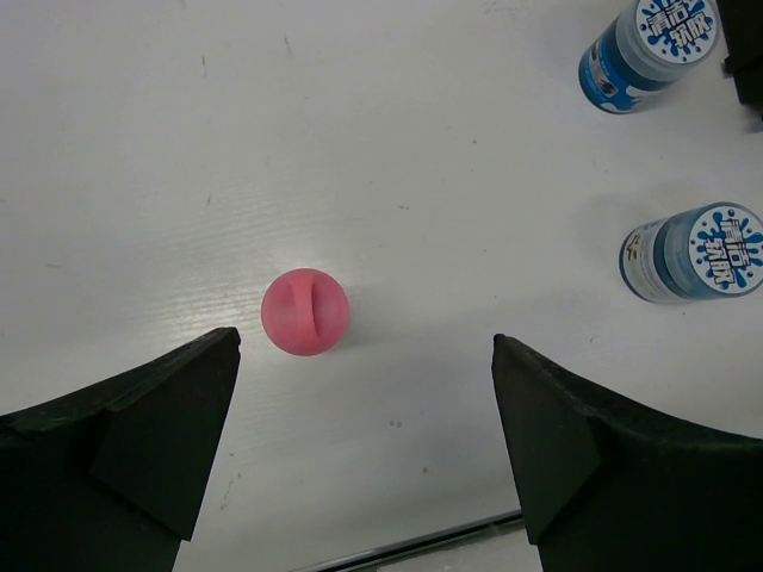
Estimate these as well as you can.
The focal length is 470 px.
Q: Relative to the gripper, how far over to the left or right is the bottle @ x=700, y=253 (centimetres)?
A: right 21.1 cm
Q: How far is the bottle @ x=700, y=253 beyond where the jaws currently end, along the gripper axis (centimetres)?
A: 12.9 cm
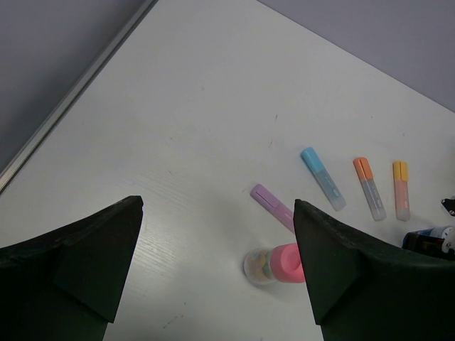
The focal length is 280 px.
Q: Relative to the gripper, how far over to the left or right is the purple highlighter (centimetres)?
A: right 6.6 cm
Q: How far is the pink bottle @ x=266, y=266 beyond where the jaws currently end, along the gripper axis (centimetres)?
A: 4.2 cm
